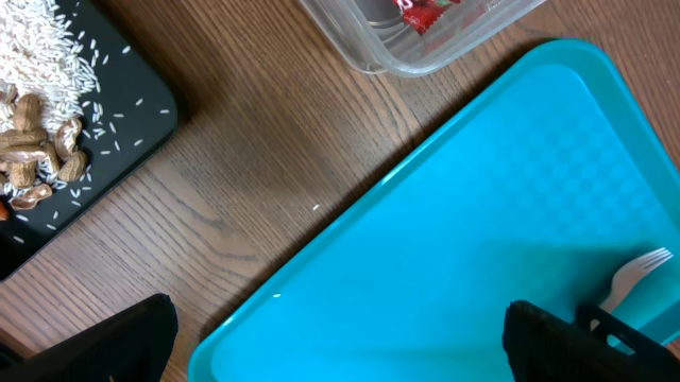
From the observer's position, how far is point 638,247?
0.982ft

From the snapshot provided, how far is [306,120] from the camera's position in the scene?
0.811 feet

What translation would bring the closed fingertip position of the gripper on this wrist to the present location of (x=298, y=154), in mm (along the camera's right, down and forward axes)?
(-31, -61, 158)

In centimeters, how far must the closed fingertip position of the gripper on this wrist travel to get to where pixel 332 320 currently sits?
21.1

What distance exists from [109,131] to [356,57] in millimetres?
176

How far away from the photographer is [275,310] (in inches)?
11.18

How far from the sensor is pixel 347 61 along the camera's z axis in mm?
238

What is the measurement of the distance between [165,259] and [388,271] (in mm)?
176

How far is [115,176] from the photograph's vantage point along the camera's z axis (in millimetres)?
243

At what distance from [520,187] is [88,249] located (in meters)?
0.337

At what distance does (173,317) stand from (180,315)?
214 millimetres

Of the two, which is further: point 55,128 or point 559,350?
point 55,128

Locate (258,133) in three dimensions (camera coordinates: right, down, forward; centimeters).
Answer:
(-5.9, -4.2, 24.7)

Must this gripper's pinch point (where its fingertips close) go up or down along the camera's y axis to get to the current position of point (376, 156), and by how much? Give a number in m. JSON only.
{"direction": "up", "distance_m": 0.060}

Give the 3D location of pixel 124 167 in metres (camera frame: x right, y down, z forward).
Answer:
(-0.153, -0.017, 0.241)

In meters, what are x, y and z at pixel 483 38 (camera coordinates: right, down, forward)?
(0.059, -0.063, 0.141)

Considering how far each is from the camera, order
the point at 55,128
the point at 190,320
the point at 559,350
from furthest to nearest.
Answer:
the point at 190,320 → the point at 55,128 → the point at 559,350

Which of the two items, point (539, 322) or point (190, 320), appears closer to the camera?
point (539, 322)

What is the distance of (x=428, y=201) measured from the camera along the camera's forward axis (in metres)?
0.270

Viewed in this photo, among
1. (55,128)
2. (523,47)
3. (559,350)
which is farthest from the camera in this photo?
(523,47)

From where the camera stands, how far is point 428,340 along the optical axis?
1.007 feet

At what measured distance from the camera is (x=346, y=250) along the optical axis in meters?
0.275

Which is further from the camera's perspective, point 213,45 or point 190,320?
point 190,320

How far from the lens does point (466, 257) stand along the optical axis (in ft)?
0.942

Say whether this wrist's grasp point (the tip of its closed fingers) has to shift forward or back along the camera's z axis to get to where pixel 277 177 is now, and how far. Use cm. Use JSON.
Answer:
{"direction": "forward", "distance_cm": 16.2}

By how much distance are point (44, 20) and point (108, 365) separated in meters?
0.241

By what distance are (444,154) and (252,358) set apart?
0.233m
